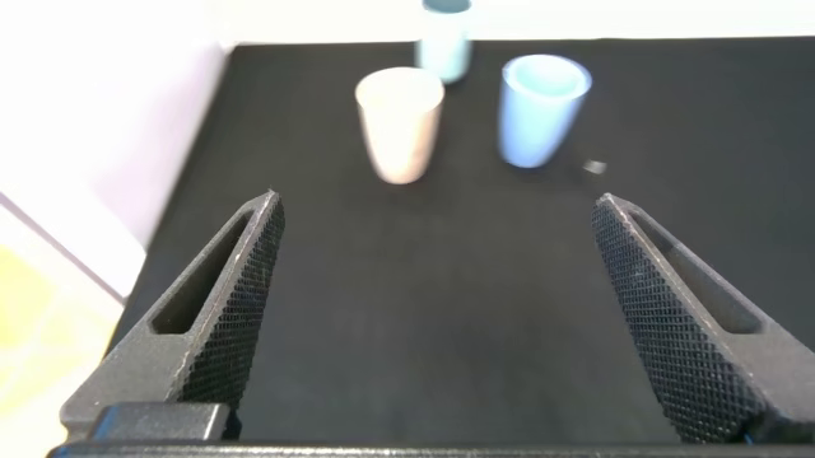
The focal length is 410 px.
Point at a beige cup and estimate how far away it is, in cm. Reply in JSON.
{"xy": [400, 93], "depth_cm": 43.3}
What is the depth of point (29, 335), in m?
0.387
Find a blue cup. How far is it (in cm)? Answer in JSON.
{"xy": [548, 82], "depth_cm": 44.0}
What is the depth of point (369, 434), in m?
0.304
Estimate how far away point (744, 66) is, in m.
0.593
